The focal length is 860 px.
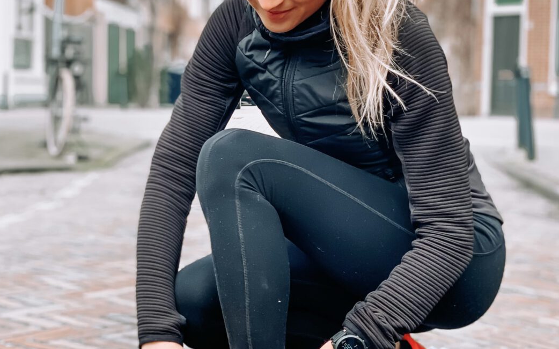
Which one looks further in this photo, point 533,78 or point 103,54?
point 103,54

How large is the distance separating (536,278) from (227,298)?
2284 mm

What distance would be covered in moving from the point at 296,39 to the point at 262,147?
0.73 feet

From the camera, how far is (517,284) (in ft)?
11.3

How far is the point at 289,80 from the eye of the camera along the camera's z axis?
5.60 feet

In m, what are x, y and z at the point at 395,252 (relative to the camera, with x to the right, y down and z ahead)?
(0.23, 0.16, 1.71)

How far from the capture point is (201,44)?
6.06 ft

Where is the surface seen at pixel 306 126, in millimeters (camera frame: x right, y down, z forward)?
(56, -99, 1757)

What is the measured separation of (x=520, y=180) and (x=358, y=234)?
5.72 meters

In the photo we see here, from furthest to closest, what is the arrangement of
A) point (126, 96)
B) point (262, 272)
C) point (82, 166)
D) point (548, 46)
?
point (126, 96)
point (548, 46)
point (82, 166)
point (262, 272)

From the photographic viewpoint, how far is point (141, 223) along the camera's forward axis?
1.79m

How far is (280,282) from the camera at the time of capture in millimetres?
1636

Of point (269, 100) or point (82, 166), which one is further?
point (82, 166)

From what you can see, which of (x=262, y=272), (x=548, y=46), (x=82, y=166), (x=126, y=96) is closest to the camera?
(x=262, y=272)

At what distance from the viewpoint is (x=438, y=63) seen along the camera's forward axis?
1656 millimetres

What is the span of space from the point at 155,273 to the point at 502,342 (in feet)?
4.36

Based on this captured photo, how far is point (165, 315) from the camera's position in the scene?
67.0 inches

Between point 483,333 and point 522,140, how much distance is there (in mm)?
6438

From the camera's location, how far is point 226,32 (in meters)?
1.81

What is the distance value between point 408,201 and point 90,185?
201 inches

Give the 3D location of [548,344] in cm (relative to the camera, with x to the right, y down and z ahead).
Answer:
(81, 52, 259)

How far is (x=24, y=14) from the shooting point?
617 inches

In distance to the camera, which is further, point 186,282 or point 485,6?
point 485,6
